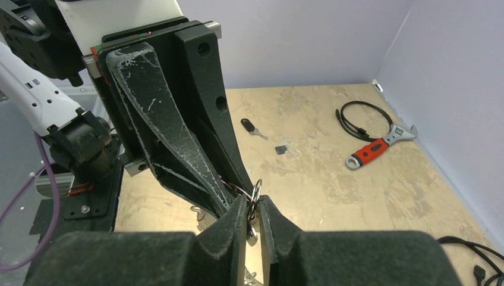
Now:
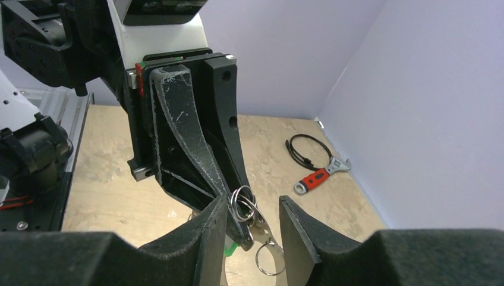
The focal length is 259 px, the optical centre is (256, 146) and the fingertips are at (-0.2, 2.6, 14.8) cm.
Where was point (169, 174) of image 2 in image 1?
[160, 168]
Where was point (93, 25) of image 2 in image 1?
[49, 5]
